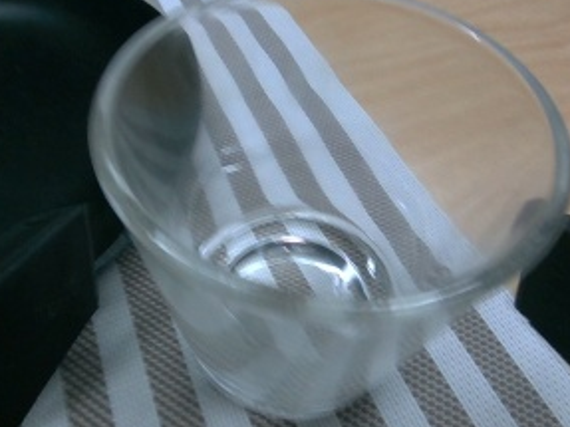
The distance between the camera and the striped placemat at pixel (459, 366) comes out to 132 mm.
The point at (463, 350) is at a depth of 134 mm.
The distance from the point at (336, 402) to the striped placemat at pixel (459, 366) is 44 mm.
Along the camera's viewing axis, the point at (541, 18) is 249 mm out.
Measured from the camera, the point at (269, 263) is 131 mm away.
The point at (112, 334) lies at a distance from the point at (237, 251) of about 46 mm.
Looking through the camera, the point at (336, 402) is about 112 mm away.
